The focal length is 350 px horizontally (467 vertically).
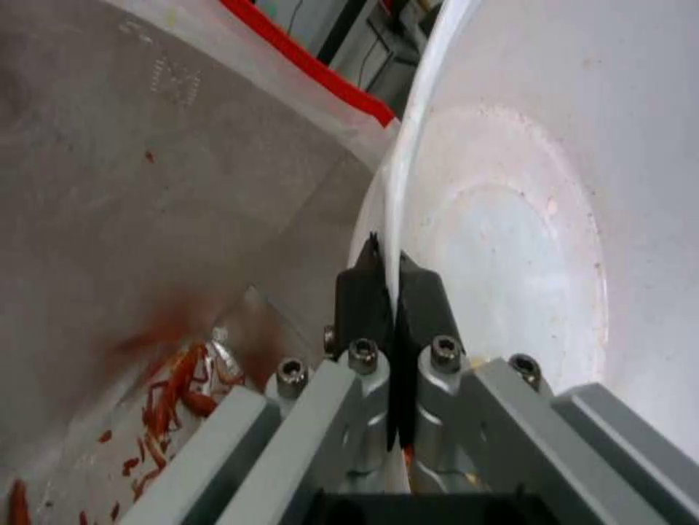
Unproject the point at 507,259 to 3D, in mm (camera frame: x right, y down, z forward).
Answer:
(80, -1, 179)

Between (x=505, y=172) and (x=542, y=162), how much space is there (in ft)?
0.06

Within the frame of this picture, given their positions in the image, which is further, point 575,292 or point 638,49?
point 575,292

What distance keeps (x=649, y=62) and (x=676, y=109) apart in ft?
0.07

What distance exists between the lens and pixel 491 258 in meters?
0.18

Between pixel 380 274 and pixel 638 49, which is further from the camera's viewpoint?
pixel 638 49

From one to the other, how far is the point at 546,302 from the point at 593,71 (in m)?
0.09

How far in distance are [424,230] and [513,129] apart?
57 mm

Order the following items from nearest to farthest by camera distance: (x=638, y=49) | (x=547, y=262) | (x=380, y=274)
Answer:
(x=380, y=274) → (x=638, y=49) → (x=547, y=262)

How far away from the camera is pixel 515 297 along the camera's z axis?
0.595ft

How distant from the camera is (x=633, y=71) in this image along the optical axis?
0.498 feet

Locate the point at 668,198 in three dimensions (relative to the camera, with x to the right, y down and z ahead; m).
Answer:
(0.151, -0.023, 0.165)

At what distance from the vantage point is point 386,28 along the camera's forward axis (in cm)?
165.5

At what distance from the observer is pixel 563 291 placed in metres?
0.18

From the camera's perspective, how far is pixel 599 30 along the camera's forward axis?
0.482ft

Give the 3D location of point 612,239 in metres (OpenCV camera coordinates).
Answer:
(0.135, -0.009, 0.179)

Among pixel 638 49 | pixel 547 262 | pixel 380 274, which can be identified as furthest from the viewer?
pixel 547 262

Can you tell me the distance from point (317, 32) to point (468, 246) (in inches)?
48.25

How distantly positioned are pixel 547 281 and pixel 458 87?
0.295ft

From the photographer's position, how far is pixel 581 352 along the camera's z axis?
18.9cm

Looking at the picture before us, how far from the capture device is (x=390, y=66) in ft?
5.75

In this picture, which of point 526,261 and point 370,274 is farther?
point 526,261

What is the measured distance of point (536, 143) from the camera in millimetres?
172
